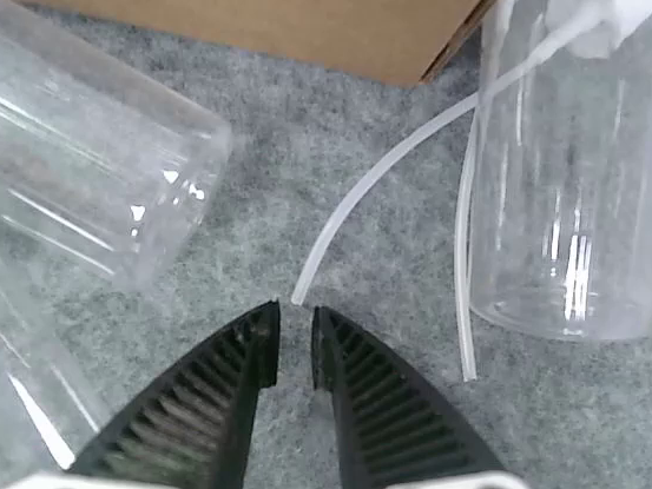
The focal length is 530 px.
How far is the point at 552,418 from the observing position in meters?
0.138

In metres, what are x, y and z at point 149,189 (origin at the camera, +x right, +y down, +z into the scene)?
(-0.045, -0.014, 0.135)

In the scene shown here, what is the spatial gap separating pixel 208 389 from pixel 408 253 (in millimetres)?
63

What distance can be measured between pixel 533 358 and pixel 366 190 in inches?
2.45

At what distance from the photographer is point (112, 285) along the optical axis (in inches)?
5.21

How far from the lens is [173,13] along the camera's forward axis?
129 mm

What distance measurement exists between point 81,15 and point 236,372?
0.102 metres

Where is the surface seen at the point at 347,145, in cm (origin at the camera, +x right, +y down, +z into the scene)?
(0.6, -2.6, 14.0)

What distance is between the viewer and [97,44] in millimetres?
139

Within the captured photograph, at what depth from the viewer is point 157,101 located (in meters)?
0.138

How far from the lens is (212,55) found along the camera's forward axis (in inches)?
5.54

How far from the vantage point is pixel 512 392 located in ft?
0.453

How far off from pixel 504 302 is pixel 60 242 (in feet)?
0.372

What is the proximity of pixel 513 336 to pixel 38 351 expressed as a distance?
0.118 meters

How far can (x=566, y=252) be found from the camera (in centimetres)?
14.2

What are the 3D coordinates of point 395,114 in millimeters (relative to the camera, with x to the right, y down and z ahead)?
(19, -35, 141)

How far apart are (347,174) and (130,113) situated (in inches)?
2.27

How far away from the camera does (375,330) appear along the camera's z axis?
0.447 ft
